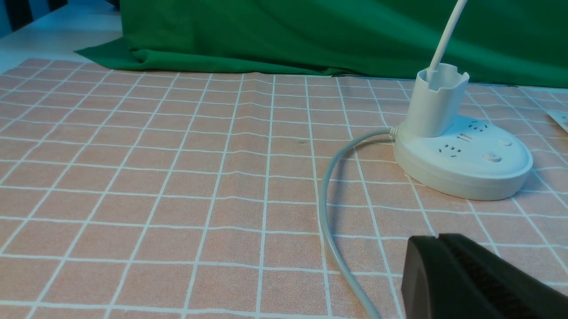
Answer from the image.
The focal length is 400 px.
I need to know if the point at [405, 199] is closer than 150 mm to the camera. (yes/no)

no

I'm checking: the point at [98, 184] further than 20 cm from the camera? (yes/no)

yes

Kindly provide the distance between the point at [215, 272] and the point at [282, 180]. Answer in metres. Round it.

0.13 m

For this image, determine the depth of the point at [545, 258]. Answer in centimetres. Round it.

32 cm

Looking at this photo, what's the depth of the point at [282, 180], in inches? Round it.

15 in

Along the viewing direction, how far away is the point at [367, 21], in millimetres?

604 mm

